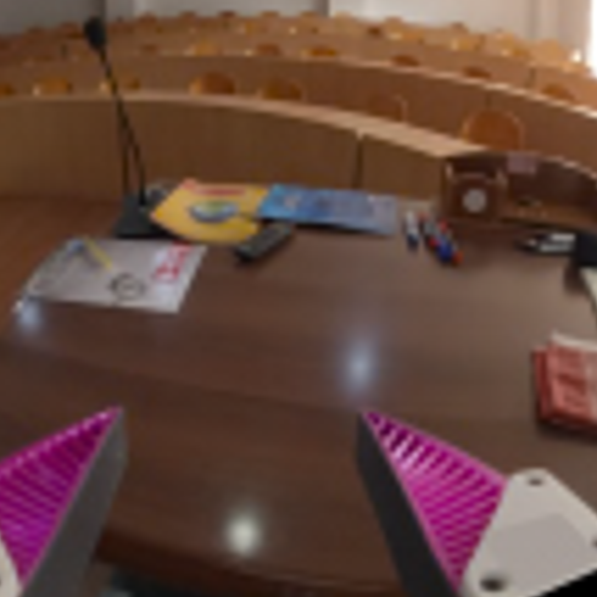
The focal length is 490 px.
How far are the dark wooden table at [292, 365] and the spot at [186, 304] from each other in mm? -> about 202 millimetres
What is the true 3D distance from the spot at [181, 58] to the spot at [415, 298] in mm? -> about 3793 millimetres
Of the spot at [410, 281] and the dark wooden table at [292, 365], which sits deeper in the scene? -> the spot at [410, 281]
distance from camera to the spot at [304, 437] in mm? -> about 518 millimetres
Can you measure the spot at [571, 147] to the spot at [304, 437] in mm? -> about 2784 millimetres
